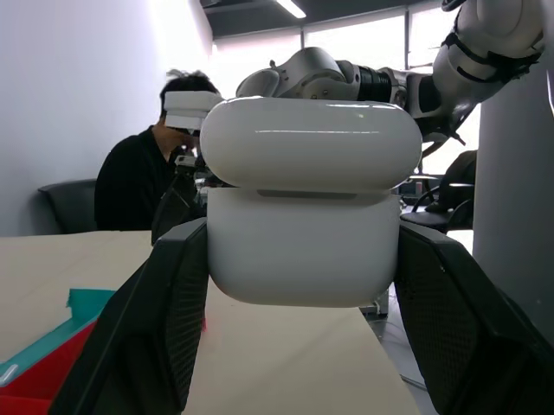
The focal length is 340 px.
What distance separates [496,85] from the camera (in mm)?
295

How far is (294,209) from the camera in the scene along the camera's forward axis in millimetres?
86

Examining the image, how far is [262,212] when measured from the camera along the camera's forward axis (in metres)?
0.09

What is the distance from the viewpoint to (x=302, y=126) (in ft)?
0.25

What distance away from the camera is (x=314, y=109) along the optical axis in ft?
0.26

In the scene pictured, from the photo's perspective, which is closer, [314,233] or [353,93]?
[314,233]

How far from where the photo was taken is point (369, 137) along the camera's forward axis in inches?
2.94

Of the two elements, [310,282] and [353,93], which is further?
[353,93]

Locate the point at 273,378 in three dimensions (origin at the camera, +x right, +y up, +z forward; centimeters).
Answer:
(-0.2, -14.7, 29.4)

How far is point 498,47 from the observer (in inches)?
10.60

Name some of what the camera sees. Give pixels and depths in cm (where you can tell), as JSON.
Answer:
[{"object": "case", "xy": [303, 207], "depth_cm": 8.6}, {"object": "seated person", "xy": [148, 181]}]

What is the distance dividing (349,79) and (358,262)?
0.27 meters

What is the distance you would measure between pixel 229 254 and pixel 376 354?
0.30m

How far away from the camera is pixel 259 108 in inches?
3.11

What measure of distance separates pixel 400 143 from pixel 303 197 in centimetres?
2.6

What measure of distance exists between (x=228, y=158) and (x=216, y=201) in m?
0.01

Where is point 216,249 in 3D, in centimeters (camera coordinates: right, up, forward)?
(-1.5, -1.0, 8.9)
